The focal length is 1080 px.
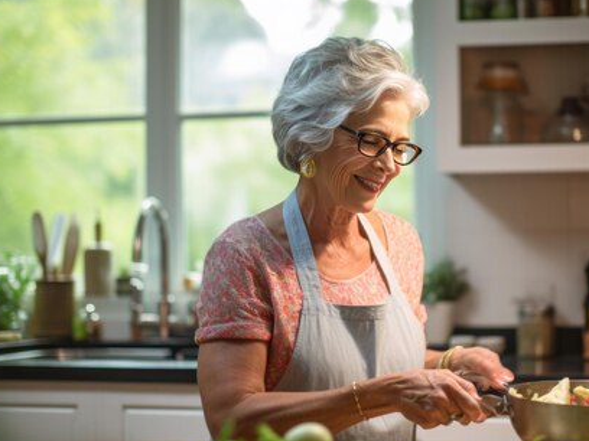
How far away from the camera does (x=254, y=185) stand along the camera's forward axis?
3.91 m

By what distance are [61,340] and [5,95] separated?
40.7 inches

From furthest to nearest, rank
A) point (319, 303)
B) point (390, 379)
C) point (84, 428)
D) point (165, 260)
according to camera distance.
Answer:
point (165, 260), point (84, 428), point (319, 303), point (390, 379)

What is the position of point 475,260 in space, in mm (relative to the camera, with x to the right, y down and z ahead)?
(602, 132, 3560)

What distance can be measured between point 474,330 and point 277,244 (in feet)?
5.52

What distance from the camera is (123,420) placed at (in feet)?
10.3

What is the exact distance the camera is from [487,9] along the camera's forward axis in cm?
329

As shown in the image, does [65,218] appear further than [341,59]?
Yes

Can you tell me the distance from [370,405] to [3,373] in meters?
1.82

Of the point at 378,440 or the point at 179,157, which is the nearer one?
the point at 378,440

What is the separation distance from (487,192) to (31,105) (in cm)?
178

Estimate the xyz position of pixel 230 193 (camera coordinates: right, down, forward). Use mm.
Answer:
(-233, -97, 3937)

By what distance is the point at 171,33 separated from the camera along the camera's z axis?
3933 millimetres

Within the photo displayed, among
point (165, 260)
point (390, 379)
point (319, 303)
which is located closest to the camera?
point (390, 379)

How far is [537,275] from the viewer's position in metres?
3.52

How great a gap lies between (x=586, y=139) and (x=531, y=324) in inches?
23.6

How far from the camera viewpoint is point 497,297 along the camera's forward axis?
11.6 feet

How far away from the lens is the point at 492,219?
355cm

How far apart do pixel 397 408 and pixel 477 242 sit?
1.95m

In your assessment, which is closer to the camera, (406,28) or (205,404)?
(205,404)

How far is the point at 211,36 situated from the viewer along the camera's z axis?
12.9 feet

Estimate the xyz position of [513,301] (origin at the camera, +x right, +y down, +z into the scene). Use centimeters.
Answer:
(72, 27, 353)

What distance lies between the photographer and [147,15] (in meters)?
3.95
